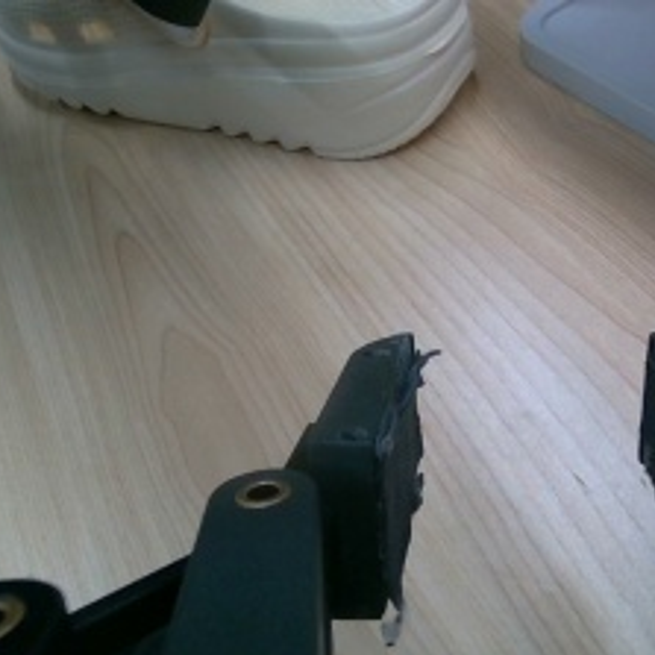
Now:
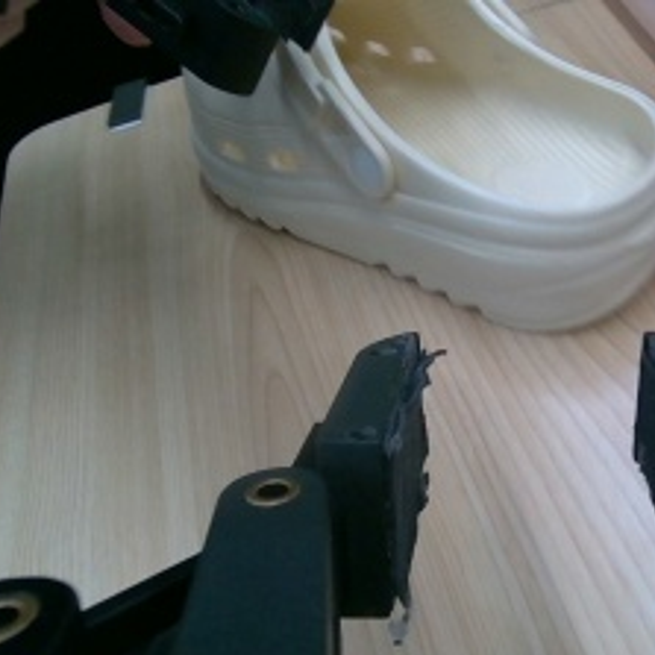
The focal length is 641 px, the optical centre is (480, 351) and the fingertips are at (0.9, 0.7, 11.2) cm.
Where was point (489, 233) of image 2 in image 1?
[305, 58]
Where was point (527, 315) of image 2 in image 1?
[352, 142]
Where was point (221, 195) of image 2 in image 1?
[39, 89]
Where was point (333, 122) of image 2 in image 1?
out of view
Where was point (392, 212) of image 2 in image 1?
[212, 60]
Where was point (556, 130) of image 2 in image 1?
out of view
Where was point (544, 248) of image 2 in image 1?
[358, 62]
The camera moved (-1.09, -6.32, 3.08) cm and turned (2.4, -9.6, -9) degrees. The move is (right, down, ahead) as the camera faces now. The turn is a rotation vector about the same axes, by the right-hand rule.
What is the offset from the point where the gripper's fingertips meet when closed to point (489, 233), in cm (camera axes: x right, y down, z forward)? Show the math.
Match in image 1: (305, 58)
Lens distortion: small
Without the rotation = (305, 58) rotated by (-2.4, 9.6, 9) degrees = (461, 82)
Shift in y = 82 - 233 = -151 px
Pixels from centre = 82 - 351 = -269 px
Depth = (focal length * move down - pixels from centre * move ahead) / shift = (641 * (-6.32) - (-269) * 3.08) / (-151) = (-4051.12 - (-828.52)) / (-151) = -3222.6 / (-151) = 21.3 cm
Right of the camera = (x - centre x) * depth / focal length = (489 - 480) * 21.3 / 641 = 0.3 cm
Down from the camera = (y - centre y) * depth / focal length = (233 - 351) * 21.3 / 641 = -3.9 cm
From the fingertips = (right, down, depth) - fingertips = (0.3, -3.9, 21.3) - (0.9, 0.7, 11.2) = (-0.6, -4.6, 10.1) cm
If I closed now, would that point be between the fingertips? no
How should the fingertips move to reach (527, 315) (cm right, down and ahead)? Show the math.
Match in image 1: (352, 142)
Lens distortion: small
Without the rotation = (352, 142) rotated by (-2.4, 9.6, 9) degrees = (493, 166)
Shift in y = 166 - 315 = -149 px
Pixels from centre = 166 - 351 = -185 px
Depth = (focal length * move down - pixels from centre * move ahead) / shift = (641 * (-6.32) - (-185) * 3.08) / (-149) = (-4051.12 - (-569.8)) / (-149) = -3481.32 / (-149) = 23.4 cm
Right of the camera = (x - centre x) * depth / focal length = (527 - 480) * 23.4 / 641 = 1.7 cm
Down from the camera = (y - centre y) * depth / focal length = (315 - 351) * 23.4 / 641 = -1.3 cm
From the fingertips = (right, down, depth) - fingertips = (1.7, -1.3, 23.4) - (0.9, 0.7, 11.2) = (0.8, -2.0, 12.2) cm
If I closed now, would that point be between the fingertips? no
